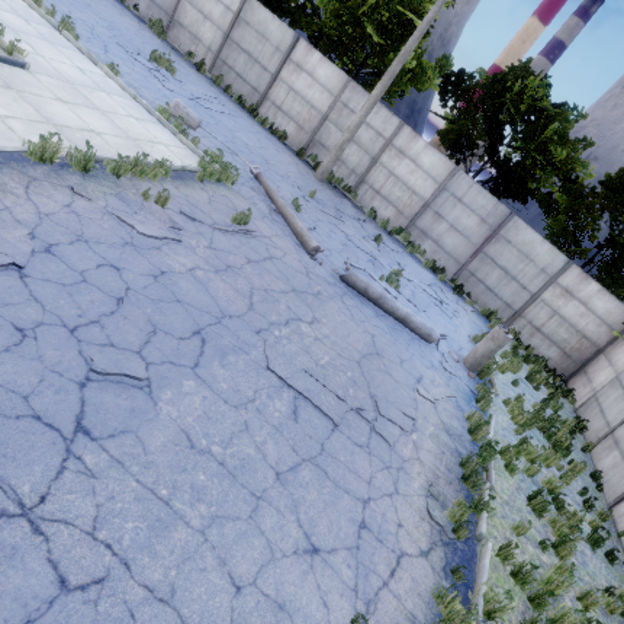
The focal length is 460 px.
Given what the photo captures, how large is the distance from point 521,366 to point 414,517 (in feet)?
34.0

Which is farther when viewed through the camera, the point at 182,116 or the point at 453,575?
the point at 182,116

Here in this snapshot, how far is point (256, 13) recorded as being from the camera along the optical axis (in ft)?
66.3

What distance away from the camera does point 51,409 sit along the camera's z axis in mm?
4345

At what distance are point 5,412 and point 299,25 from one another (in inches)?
1079

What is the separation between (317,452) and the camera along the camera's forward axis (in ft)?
20.0

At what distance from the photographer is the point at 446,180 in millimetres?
18776

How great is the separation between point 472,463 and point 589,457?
7.53 meters

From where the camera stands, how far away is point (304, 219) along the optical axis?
13636mm

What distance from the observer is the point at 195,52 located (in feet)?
71.5

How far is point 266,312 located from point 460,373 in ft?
20.1

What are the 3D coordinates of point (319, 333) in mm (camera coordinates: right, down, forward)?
(179, 404, 8761)

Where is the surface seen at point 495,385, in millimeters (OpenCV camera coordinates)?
(5043, 2007, 12398)

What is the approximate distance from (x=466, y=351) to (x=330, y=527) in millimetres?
9535

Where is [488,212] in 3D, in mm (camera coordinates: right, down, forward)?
(7239, -4038, 18665)

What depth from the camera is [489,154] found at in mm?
23482

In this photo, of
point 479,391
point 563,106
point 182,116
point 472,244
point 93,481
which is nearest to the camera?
point 93,481

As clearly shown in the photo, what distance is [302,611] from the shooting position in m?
4.24

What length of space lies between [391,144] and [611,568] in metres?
16.3

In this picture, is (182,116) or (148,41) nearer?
(182,116)

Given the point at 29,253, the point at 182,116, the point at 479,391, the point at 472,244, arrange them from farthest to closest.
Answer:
the point at 472,244 > the point at 182,116 > the point at 479,391 > the point at 29,253

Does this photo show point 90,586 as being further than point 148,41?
No

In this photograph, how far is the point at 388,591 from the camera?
5002 mm
